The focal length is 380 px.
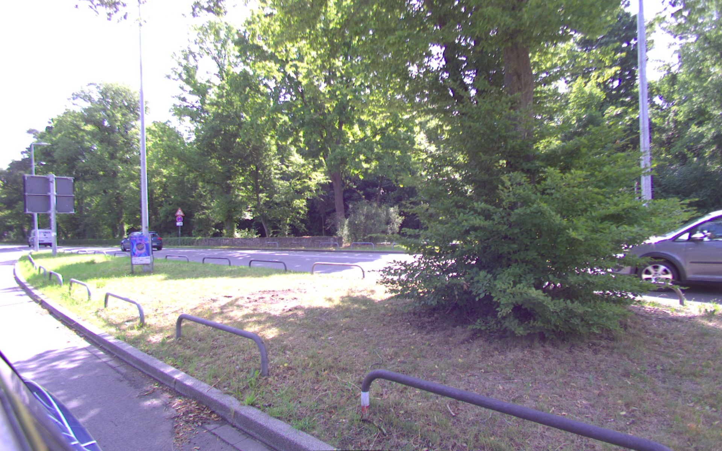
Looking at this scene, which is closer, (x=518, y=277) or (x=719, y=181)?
(x=518, y=277)

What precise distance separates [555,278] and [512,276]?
2.05 feet

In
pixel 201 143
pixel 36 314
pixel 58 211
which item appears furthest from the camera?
pixel 201 143

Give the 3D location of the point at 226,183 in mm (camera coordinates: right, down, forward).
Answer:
(-13024, -4038, 37968)

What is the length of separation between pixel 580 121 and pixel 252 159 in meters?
30.0

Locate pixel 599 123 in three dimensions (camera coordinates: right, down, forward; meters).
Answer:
(2.90, -1.16, 4.45)

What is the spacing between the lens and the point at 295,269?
13829 mm

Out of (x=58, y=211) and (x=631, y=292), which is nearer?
(x=631, y=292)

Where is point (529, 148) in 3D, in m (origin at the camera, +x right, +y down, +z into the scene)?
(2.08, -0.88, 4.47)

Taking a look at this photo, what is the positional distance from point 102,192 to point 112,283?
49761mm

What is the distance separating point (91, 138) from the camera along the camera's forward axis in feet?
159

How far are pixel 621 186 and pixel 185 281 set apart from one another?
9.39m

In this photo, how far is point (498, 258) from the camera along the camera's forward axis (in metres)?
4.37

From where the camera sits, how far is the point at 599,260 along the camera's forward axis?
373 cm

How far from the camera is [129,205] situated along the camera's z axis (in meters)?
49.1

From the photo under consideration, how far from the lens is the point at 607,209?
153 inches

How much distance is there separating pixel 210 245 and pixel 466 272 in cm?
3365

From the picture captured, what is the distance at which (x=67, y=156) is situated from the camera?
48.0 m

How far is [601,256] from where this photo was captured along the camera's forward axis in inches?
169

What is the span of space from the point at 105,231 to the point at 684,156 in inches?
2796

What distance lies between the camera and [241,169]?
99.3 ft

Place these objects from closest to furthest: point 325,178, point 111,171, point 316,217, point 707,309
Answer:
point 707,309 → point 325,178 → point 316,217 → point 111,171
